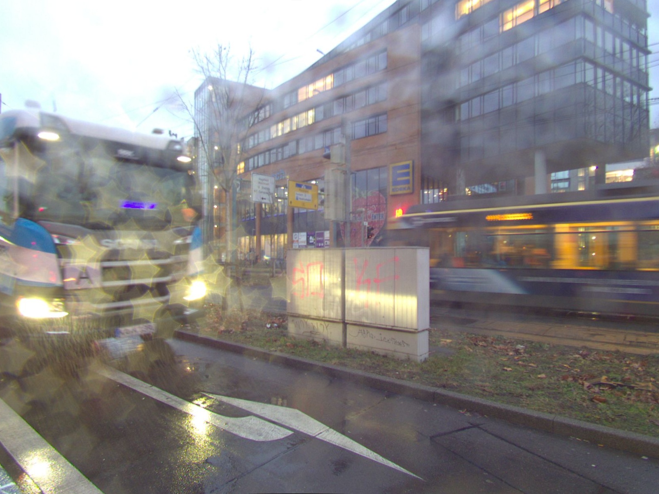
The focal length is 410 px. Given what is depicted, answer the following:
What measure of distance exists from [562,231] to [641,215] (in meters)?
1.60

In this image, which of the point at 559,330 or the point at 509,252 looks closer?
the point at 559,330

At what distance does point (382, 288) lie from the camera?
5.66 metres

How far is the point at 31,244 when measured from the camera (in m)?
4.29

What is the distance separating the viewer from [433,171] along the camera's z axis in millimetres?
42311

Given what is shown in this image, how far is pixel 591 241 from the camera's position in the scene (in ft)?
35.4

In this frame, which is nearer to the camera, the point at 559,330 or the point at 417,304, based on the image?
the point at 417,304

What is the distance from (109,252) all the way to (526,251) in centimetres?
1075

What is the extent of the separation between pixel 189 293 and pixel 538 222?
31.6 feet

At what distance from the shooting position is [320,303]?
6.30 meters

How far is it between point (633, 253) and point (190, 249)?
10263mm

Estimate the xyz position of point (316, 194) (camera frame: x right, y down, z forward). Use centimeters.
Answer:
(-112, -438, 3506)

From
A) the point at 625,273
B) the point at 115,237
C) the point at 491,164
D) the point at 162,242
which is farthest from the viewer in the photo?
the point at 491,164

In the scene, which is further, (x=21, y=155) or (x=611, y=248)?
(x=611, y=248)

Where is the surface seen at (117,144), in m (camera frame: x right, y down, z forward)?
(-2.63, -1.23, 4.90)

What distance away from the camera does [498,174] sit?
44.1 meters

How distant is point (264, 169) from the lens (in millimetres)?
56047

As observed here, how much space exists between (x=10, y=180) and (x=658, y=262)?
1258 centimetres

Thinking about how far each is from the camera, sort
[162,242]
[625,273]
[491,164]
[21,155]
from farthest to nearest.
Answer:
[491,164] → [625,273] → [162,242] → [21,155]

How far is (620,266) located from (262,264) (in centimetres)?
4550

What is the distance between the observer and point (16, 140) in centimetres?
444

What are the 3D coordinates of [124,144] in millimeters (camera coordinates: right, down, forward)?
(-2696, -1308, 5215)

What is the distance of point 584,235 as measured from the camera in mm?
10934
